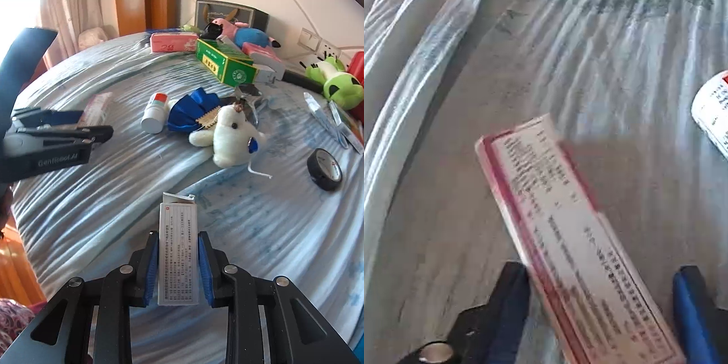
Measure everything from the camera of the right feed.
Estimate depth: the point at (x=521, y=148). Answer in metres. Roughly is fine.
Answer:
0.14 m
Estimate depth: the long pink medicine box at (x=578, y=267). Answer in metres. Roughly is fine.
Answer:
0.12 m
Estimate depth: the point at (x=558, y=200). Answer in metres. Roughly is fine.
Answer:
0.13 m
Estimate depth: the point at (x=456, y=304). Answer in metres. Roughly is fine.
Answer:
0.13 m
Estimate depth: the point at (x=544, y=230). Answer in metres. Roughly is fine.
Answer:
0.13 m
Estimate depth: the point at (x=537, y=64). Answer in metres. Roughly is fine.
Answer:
0.19 m
